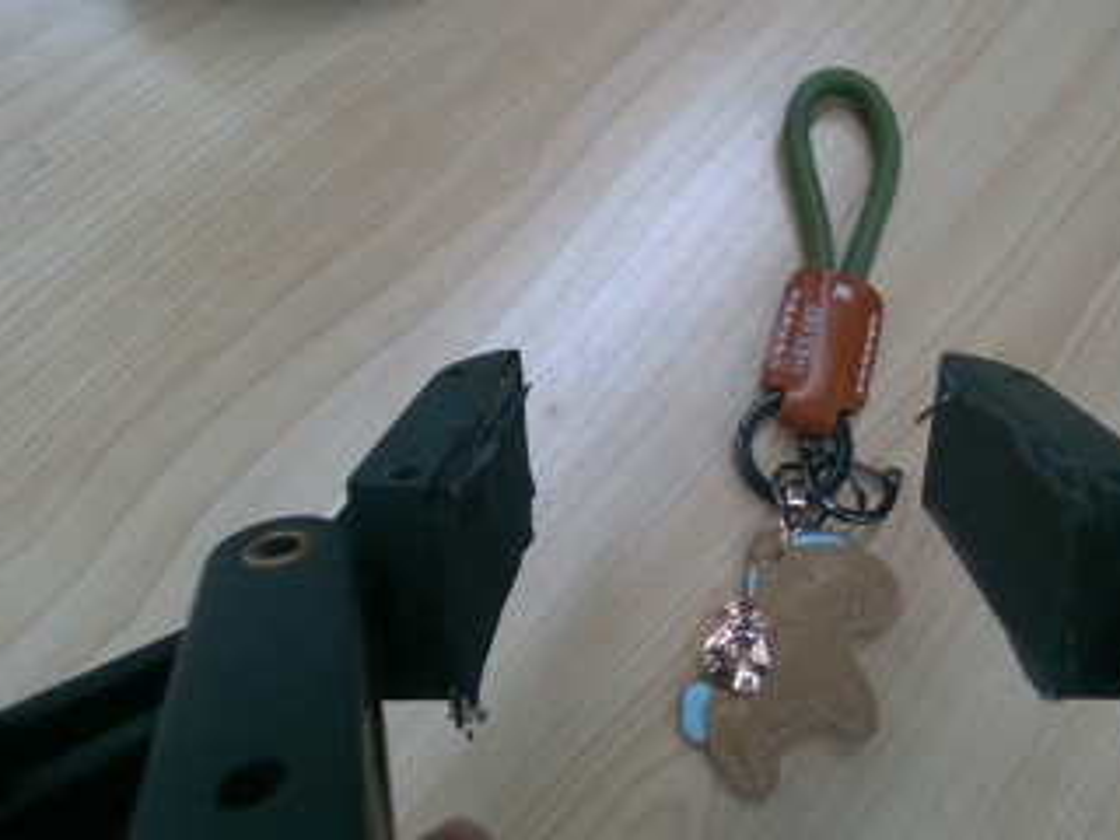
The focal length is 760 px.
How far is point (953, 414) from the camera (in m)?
0.107
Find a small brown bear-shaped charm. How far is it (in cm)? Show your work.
Location: (820, 603)
Endpoints: (741, 793), (854, 548)
Apparent size = √((854 − 741)² + (793 − 548)²) = 270 px
Physical size ≈ 5.9 cm
Depth = focal length × physical size ÷ apparent size = 760 × 5.9 ÷ 270 = 16.6 cm
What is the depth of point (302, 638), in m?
0.062
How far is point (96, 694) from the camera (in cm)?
6.5
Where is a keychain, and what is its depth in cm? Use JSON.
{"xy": [782, 687], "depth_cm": 16.7}
